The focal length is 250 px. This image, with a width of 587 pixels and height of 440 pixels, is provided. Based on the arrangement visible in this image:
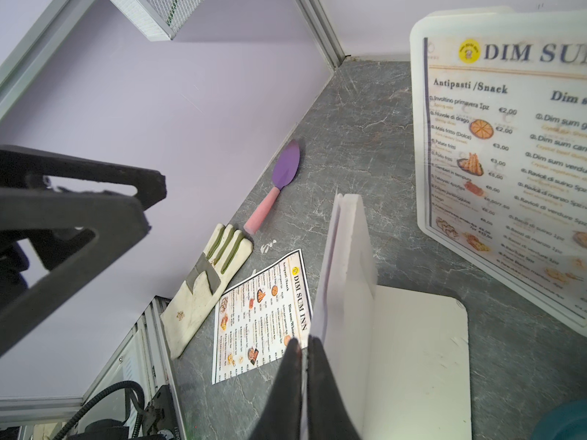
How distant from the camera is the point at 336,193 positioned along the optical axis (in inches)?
16.41

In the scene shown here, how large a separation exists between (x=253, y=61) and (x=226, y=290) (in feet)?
1.454

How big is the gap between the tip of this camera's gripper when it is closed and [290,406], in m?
0.033

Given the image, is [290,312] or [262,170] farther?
[262,170]

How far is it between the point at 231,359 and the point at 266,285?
0.121 metres

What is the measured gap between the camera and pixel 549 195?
15.5 cm

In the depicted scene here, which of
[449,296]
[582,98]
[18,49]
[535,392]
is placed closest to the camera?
[582,98]

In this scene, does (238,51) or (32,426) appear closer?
(238,51)

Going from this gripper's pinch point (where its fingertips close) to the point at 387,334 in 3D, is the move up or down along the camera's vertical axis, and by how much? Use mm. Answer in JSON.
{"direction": "down", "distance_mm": 73}

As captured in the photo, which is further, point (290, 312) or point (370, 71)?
point (370, 71)

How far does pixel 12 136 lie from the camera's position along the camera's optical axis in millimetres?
384

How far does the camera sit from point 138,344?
22.63 inches

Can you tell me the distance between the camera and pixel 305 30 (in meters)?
0.547

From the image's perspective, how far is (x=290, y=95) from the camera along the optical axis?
58.3 centimetres

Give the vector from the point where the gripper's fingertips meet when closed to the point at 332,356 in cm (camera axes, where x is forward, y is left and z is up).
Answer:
(2.8, -1.6, -1.5)

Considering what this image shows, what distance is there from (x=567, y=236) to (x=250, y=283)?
1.324 ft

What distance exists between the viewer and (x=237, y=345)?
0.408 m

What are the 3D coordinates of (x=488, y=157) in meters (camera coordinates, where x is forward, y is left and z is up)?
(0.174, -0.142, 0.043)

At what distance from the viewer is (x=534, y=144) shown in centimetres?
14.4

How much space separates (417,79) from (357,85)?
0.361m

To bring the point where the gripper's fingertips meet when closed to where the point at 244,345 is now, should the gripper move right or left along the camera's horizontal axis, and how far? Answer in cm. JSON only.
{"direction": "left", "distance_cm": 8.1}

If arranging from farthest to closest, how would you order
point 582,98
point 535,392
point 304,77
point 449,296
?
point 304,77
point 449,296
point 535,392
point 582,98

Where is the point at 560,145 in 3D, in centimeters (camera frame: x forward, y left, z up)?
(13.3, -15.1, 3.9)

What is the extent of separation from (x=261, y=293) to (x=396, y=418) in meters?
0.246

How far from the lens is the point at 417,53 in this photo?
0.171 meters

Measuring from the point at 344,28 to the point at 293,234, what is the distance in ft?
1.442

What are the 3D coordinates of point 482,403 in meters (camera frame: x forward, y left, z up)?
(0.217, -0.169, -0.153)
